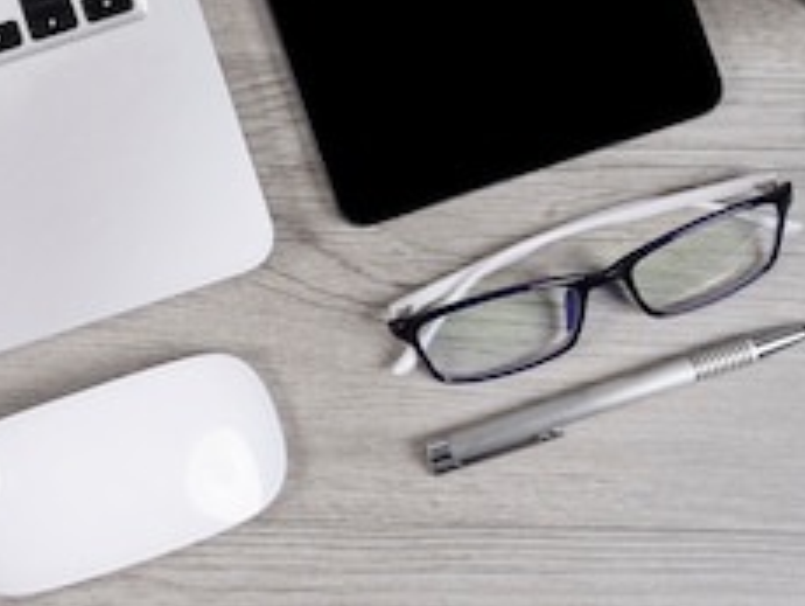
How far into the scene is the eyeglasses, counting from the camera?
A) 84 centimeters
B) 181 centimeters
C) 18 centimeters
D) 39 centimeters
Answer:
A
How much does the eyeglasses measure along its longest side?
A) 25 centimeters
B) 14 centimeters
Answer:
B
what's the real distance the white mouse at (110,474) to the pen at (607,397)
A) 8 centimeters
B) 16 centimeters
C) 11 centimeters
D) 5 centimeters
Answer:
B
